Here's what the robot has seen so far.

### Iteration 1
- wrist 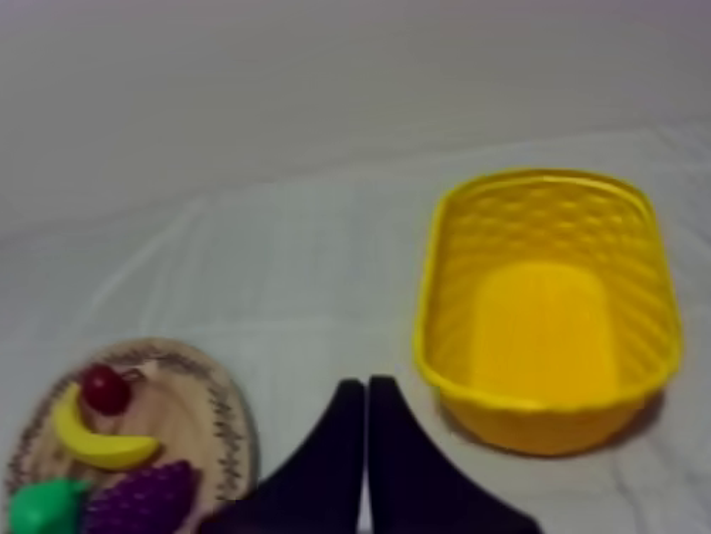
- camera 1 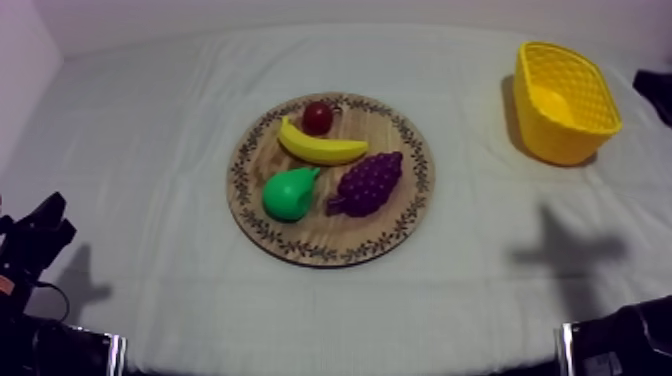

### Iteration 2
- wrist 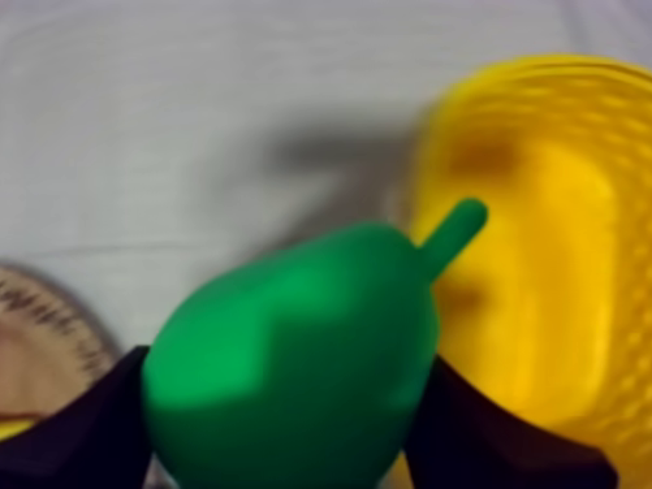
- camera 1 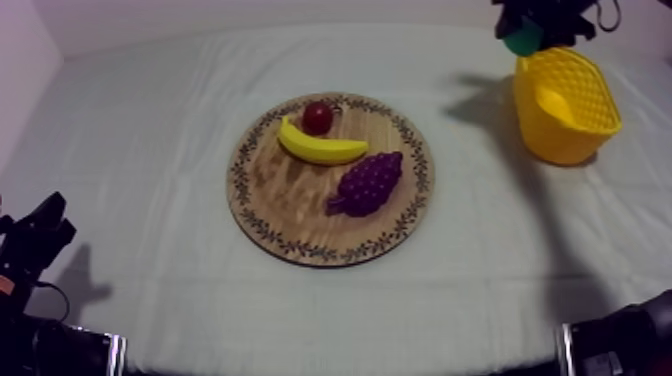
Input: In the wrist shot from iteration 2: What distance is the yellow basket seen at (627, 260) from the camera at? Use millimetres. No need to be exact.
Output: 283 millimeters.
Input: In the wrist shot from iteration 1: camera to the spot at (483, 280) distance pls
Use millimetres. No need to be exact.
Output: 496 millimeters.
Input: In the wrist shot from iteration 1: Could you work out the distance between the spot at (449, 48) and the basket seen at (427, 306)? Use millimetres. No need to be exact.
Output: 343 millimeters.
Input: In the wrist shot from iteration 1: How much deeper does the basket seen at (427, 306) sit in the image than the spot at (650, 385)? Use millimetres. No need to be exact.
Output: 86 millimeters.
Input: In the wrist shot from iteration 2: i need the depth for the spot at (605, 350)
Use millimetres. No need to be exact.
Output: 289 millimeters.
